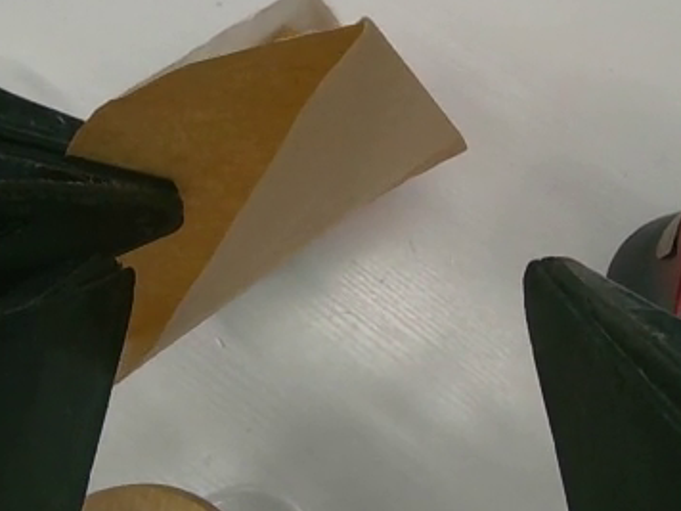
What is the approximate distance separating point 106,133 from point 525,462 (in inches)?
12.46

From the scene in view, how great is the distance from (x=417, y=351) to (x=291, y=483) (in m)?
0.10

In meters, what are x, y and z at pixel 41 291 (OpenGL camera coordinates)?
(-0.045, -0.005, -0.114)

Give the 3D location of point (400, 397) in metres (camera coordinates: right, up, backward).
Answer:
(0.032, -0.075, -0.413)

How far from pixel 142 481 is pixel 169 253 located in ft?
0.95

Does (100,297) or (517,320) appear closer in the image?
(100,297)

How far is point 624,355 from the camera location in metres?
0.10

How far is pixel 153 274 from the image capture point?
7.00 inches

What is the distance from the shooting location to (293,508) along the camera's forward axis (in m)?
0.41

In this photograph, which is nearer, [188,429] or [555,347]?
[555,347]

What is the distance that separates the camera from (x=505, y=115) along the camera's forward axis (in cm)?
43.8

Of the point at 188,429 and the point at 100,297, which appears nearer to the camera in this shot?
the point at 100,297

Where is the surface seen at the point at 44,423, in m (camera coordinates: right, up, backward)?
(-0.043, -0.024, -0.111)

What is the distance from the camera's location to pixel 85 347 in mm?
127

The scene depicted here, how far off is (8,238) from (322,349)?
0.30 meters

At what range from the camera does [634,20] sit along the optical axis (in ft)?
1.44

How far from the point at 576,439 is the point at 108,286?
85 mm

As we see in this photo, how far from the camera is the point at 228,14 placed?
0.48 m

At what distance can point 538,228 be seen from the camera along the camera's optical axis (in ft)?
1.38

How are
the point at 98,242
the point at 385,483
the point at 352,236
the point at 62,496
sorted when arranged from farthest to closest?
the point at 352,236
the point at 385,483
the point at 98,242
the point at 62,496

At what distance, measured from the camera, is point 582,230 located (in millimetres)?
416

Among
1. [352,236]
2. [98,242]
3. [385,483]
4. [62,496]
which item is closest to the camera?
[62,496]

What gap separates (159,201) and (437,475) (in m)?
0.29
